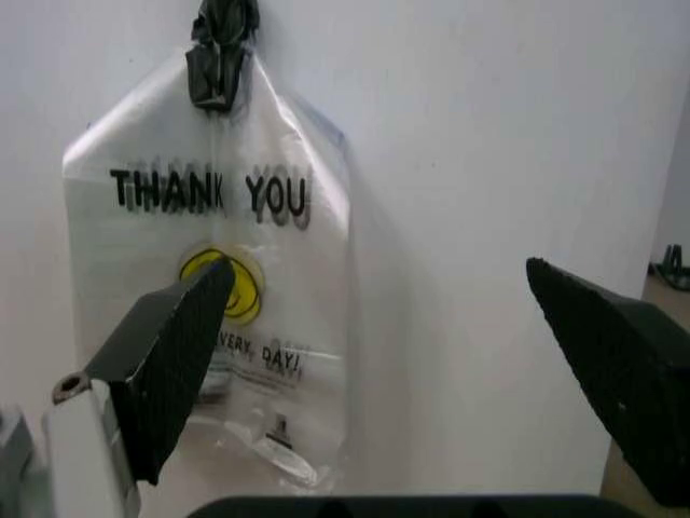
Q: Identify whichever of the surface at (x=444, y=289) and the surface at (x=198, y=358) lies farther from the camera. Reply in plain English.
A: For the surface at (x=444, y=289) versus the surface at (x=198, y=358), the deeper object is the surface at (x=444, y=289).
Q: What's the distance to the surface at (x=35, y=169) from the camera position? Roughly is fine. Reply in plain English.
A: The surface at (x=35, y=169) is at a depth of 45 centimeters.
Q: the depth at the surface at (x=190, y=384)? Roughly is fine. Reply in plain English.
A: The range from the camera to the surface at (x=190, y=384) is 9 centimeters.
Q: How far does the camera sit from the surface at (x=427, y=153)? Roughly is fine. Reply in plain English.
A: The depth of the surface at (x=427, y=153) is 41 centimeters.
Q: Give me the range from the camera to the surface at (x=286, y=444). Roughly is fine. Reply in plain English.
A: Along the camera's viewing axis, the surface at (x=286, y=444) is 41 centimeters out.
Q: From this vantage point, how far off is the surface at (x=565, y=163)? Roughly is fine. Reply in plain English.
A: In this image, the depth of the surface at (x=565, y=163) is roughly 40 centimeters.
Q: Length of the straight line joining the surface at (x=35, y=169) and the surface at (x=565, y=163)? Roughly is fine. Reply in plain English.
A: Going straight from the surface at (x=35, y=169) to the surface at (x=565, y=163) covers 66 centimeters.
